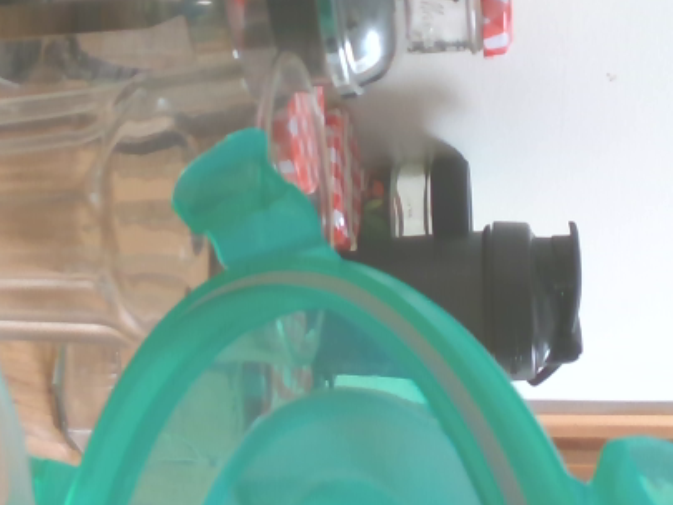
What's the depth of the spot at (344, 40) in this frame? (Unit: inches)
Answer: Measured from the camera, the spot at (344, 40) is 10.7 inches away.
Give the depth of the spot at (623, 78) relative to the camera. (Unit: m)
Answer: From the viewpoint of this photo, the spot at (623, 78) is 0.549 metres away.
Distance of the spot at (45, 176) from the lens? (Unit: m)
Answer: The camera is separated from the spot at (45, 176) by 0.261 metres.
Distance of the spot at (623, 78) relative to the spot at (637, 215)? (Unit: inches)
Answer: The Euclidean distance from the spot at (637, 215) to the spot at (623, 78) measures 6.1 inches.
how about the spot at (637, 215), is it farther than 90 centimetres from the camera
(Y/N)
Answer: N
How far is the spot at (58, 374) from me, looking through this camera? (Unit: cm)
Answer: Seen from the camera, the spot at (58, 374) lies at a depth of 42.9 centimetres.
